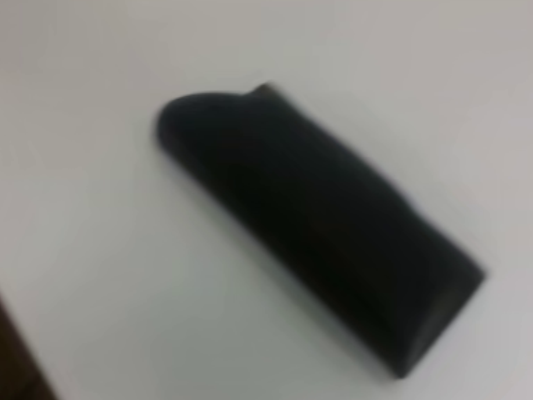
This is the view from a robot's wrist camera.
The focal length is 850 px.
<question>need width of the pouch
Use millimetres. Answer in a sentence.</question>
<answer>The physical width of the pouch comes out to 60 mm.</answer>
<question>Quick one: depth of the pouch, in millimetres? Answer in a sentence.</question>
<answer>The distance from the camera to the pouch is 374 mm.</answer>
